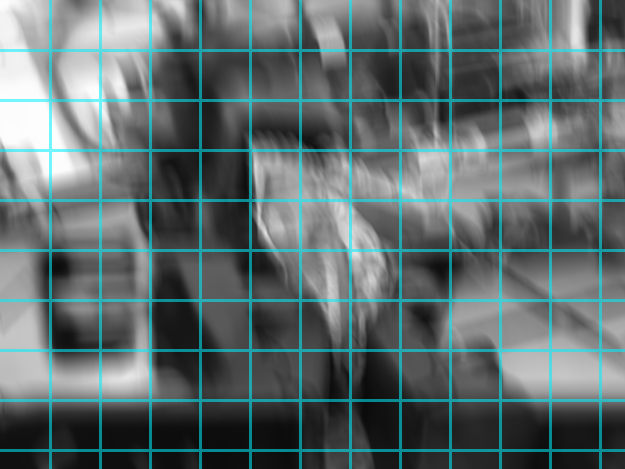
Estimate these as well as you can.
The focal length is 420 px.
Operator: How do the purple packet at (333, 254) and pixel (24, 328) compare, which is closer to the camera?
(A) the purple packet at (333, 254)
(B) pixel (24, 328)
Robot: (A)
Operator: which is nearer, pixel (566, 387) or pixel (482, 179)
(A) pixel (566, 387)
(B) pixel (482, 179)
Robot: (A)
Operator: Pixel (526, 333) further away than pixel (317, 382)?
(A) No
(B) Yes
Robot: (B)
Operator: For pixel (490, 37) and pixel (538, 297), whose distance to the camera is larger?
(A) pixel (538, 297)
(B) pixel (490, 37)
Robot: (B)
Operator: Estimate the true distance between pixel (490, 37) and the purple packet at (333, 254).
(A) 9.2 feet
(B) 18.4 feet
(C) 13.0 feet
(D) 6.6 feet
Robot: (B)
